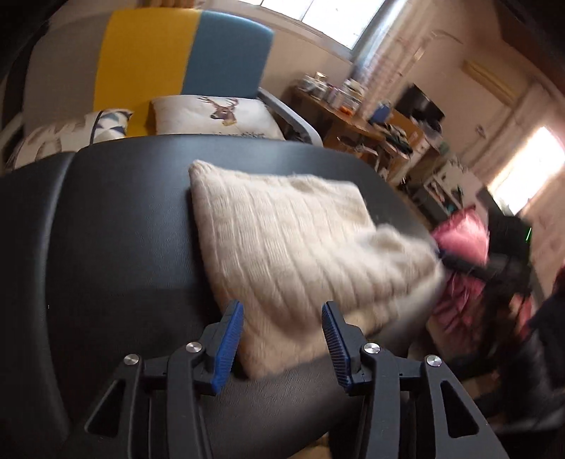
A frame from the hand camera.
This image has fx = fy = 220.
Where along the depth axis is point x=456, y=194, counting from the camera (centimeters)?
approx. 187.0 cm

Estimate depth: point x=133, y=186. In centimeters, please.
approx. 26.5 cm

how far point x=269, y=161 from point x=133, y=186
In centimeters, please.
approx. 28.0 cm

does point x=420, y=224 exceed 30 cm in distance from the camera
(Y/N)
Y

